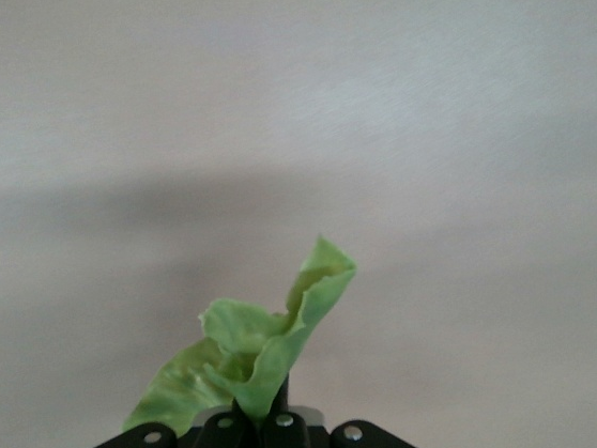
I'd like the distance from the camera to the lettuce seen at <259, 351>. Use a full sentence.
=> Looking through the camera, the lettuce seen at <259, 351> is about 5.5 in away.
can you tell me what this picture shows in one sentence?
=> a black gripper is holding a crinkled green leaf that looks like lettuce in front of a plain greyish surface.
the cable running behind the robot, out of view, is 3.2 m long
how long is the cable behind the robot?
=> 3.2 m
distance from camera to the spot at pixel <249, 368>? Use a full sentence.
=> The distance between the lens and the spot at pixel <249, 368> is 5.5 in.
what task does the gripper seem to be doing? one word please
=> holding
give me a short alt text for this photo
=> a leafy green piece held in a black gripper against a plain grey background.
The spot at pixel <278, 200> is how far from the camera? Use a full sentence.
=> From where the picture was taken, the spot at pixel <278, 200> is about 9.2 in away.
